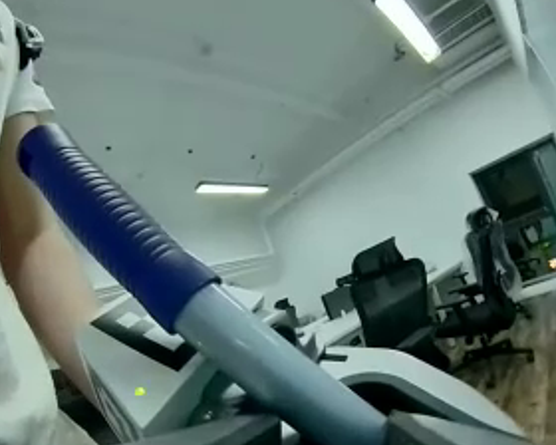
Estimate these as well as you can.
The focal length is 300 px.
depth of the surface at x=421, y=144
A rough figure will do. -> Roughly 3.87 metres.
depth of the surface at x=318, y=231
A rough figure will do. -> Roughly 5.14 metres.
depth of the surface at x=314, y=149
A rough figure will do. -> Roughly 4.99 metres.
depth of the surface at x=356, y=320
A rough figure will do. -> Roughly 1.93 metres.
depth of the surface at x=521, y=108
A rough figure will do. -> Roughly 2.94 metres.
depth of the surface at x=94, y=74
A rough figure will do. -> Roughly 2.61 metres.
